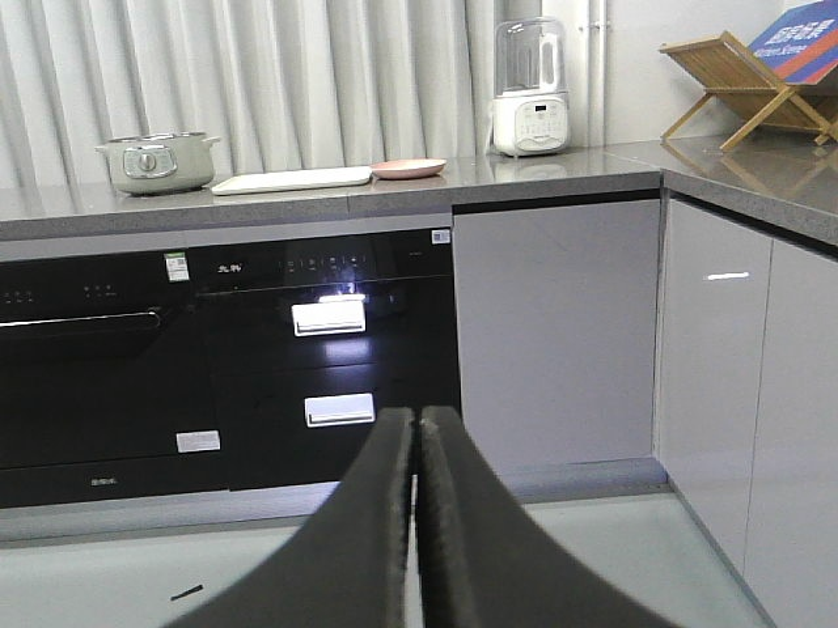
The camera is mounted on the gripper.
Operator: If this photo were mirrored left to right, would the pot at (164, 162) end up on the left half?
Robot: no
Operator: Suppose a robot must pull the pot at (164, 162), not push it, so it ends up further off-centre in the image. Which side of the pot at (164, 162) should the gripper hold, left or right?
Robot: left
